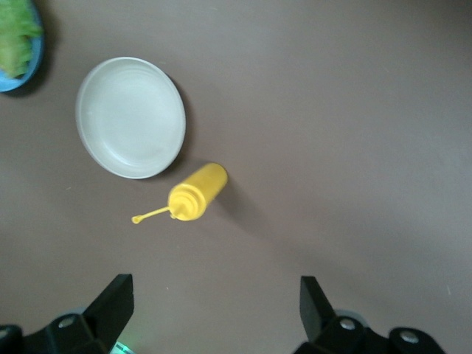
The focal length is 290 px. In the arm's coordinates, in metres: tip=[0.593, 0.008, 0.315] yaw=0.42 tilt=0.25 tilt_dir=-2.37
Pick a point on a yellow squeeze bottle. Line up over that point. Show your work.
Yellow squeeze bottle: at (190, 197)
Where the gripper would land: (274, 176)
Offset right in the image ~ -0.085 m
Offset up in the image ~ 0.002 m
Image right, in the arm's axes = (cos(yaw), sin(yaw)) = (cos(0.42), sin(0.42)) = (0.913, 0.408)
Image up, in the arm's axes = (-sin(yaw), cos(yaw)) = (-0.408, 0.913)
Move = offset right * image right + offset up * image up = -0.085 * (0.913, 0.408) + 0.002 * (-0.408, 0.913) = (-0.078, -0.033) m
New position = tip + move = (0.593, 0.008) + (-0.078, -0.033) = (0.515, -0.025) m
Distance to move = sqrt((-0.078)**2 + (-0.033)**2) = 0.085 m
Lined up before the move (within 0.02 m)? 0.085 >= 0.02, so no
